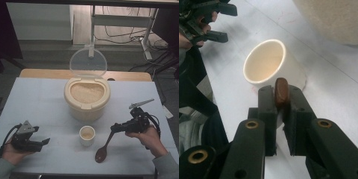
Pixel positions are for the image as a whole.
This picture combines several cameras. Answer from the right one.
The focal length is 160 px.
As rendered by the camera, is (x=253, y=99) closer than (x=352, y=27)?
No

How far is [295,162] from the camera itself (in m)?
0.20

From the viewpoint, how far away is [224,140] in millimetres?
380

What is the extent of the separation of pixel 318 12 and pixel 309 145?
0.14 meters

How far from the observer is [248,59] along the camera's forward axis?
0.22m

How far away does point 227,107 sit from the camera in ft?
1.01

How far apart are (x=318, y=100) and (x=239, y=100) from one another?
5.71 inches

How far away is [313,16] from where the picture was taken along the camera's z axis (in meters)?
0.18

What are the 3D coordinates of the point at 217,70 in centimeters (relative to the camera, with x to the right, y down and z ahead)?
(-12.2, -4.5, 38.3)

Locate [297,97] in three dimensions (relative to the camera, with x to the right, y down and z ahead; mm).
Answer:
(16, 5, 92)

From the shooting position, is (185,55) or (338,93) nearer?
(338,93)

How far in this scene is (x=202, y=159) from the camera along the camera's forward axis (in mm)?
54

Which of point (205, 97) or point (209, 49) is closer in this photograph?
point (209, 49)

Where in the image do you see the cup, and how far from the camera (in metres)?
[266,63], 0.236 metres

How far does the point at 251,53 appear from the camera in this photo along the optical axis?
218mm

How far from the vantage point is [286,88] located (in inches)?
3.71

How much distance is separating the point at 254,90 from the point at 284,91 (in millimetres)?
199

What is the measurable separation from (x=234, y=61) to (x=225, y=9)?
11.4 cm
